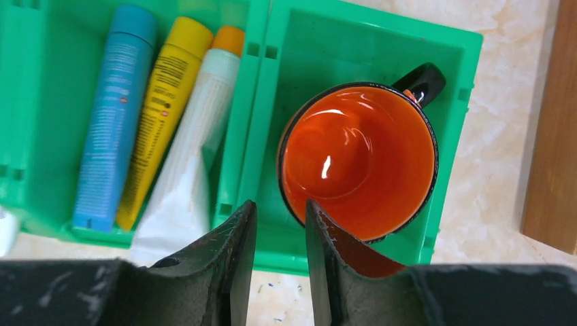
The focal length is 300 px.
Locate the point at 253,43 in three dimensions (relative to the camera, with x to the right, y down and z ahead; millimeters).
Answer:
(-19, -65, 156)

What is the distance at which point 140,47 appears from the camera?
19.4 centimetres

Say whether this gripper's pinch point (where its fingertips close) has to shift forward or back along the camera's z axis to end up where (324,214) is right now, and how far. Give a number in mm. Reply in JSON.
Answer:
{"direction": "back", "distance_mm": 28}

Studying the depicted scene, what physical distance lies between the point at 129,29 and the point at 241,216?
15.9cm

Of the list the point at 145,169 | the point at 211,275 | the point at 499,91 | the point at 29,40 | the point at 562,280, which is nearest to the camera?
the point at 562,280

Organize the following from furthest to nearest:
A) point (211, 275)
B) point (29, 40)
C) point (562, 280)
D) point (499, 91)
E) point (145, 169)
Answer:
point (499, 91) > point (145, 169) > point (29, 40) > point (211, 275) > point (562, 280)

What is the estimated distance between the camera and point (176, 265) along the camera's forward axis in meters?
0.068

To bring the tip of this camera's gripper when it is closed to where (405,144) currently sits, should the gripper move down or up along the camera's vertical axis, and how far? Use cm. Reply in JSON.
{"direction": "up", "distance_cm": 3.2}

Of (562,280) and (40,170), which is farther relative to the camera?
(40,170)

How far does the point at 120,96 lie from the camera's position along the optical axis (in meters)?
0.183

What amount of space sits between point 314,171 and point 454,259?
0.536 ft

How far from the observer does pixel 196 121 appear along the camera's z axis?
0.622ft

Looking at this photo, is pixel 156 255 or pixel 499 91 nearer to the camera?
pixel 156 255

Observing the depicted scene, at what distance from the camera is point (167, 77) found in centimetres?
19.5

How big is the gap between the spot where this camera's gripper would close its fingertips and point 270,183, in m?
0.090

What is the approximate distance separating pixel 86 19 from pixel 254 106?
119 millimetres

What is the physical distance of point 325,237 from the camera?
95 millimetres

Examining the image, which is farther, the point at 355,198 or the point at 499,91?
the point at 499,91

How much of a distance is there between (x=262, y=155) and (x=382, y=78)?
5.16 inches

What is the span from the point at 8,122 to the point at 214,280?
0.541 feet

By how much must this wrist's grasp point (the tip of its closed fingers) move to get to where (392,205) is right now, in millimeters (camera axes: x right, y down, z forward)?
(64, 3, 21)

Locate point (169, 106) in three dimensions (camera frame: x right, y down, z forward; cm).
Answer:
(-8.0, -3.9, 19.6)

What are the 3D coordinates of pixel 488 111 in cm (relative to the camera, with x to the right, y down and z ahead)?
(17.1, -4.6, 24.9)

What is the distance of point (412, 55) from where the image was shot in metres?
0.180

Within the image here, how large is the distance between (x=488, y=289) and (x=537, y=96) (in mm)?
301

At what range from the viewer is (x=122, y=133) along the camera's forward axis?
18.1 cm

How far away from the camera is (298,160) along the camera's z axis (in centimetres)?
20.6
